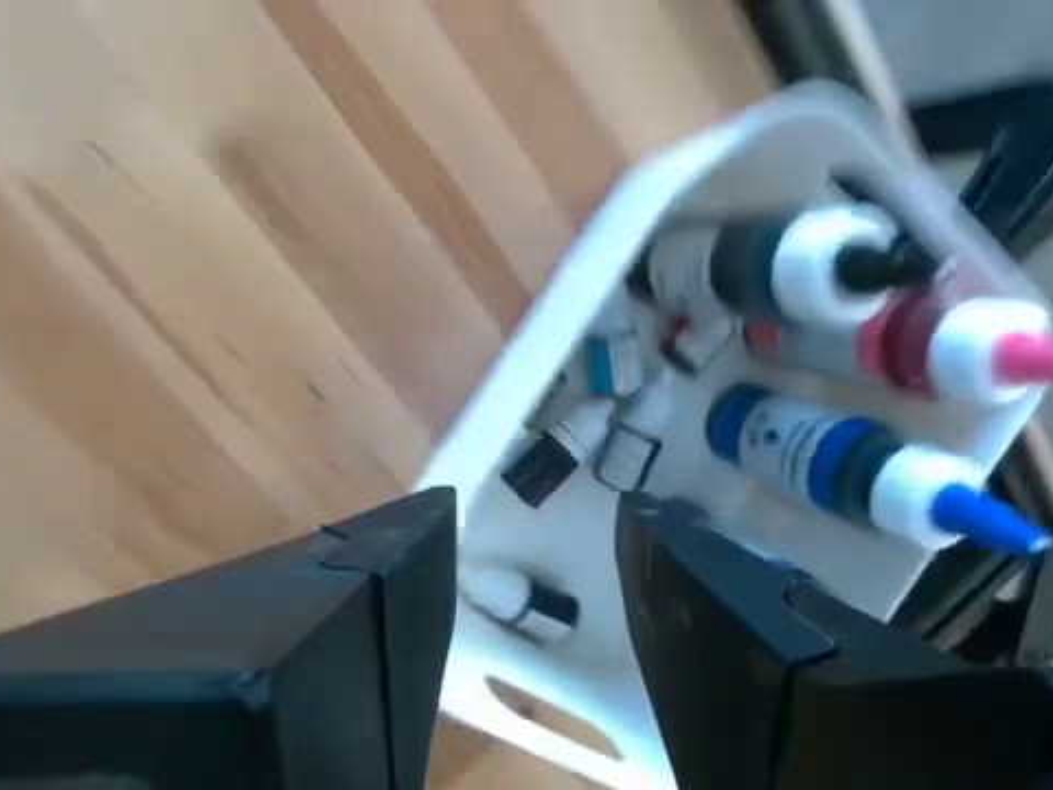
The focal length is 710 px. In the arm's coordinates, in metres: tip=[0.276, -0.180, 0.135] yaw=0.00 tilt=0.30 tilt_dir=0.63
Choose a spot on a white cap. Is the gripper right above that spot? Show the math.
White cap: at (832, 227)
Going straight down, the gripper lands at: (406, 375)
Offset right in the image ~ 0.106 m
Offset up in the image ~ 0.049 m
Image right, in the arm's axes = (cos(yaw), sin(yaw)) = (cos(0.00), sin(0.00)) = (1.000, 0.000)
Image up, in the arm's axes = (-sin(yaw), cos(yaw)) = (0.000, 1.000)
Move = offset right * image right + offset up * image up = 0.106 * (1.000, 0.000) + 0.049 * (0.000, 1.000) = (0.106, 0.049) m
Goal = tip + move = (0.276, -0.180) + (0.106, 0.049) = (0.382, -0.131) m
Length of the move = sqrt(0.106**2 + 0.049**2) = 0.117 m
Lined up (within 0.02 m)? 0.117 >= 0.02, so no
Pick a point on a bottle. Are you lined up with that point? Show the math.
Bottle: at (887, 483)
Going straight down, the gripper lands at: (406, 375)
Offset right in the image ~ 0.126 m
Offset up in the image ~ -0.023 m
Image right, in the arm's axes = (cos(yaw), sin(yaw)) = (cos(0.00), sin(0.00)) = (1.000, 0.000)
Image up, in the arm's axes = (-sin(yaw), cos(yaw)) = (0.000, 1.000)
Move = offset right * image right + offset up * image up = 0.126 * (1.000, 0.000) + (-0.023) * (0.000, 1.000) = (0.126, -0.023) m
Goal = tip + move = (0.276, -0.180) + (0.126, -0.023) = (0.402, -0.203) m
Length of the move = sqrt(0.126**2 + (-0.023)**2) = 0.128 m
Lined up (within 0.02 m)? 0.128 >= 0.02, so no
